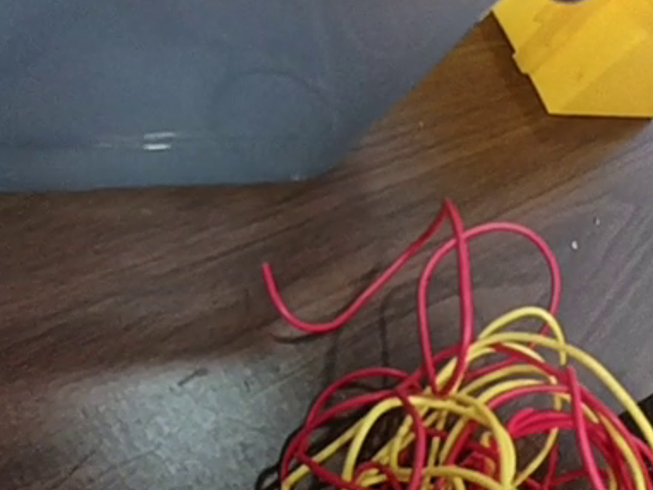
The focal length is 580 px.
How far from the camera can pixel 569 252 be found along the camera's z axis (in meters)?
0.207

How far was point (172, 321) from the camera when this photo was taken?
142mm

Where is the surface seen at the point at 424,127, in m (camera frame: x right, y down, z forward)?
(0.035, -0.043, 0.204)

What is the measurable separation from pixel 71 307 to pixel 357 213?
8.9cm

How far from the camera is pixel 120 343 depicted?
13.4 centimetres

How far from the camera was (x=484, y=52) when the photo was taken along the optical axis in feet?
0.788

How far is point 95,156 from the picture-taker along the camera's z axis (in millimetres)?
127

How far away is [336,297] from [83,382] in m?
0.073

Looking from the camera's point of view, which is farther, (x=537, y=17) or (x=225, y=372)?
(x=537, y=17)

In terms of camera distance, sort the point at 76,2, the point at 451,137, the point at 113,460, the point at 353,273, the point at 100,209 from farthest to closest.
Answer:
the point at 451,137, the point at 353,273, the point at 100,209, the point at 113,460, the point at 76,2

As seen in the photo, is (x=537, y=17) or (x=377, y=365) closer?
(x=377, y=365)

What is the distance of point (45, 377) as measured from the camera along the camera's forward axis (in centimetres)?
12.4

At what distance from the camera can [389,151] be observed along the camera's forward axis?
0.193 m

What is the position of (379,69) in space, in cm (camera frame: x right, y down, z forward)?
(1.1, -3.7, 11.9)

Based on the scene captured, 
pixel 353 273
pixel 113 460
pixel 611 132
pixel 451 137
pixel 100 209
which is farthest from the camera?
pixel 611 132

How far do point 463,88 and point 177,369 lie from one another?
0.158 m

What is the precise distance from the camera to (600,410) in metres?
0.119

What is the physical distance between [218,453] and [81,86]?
3.48 inches

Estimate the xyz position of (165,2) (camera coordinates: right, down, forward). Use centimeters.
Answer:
(-2.5, -3.7, 8.1)

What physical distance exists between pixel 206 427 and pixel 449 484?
59 mm

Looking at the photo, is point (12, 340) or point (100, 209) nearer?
point (12, 340)

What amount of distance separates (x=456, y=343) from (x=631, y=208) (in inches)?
5.06

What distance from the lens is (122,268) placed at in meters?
0.143
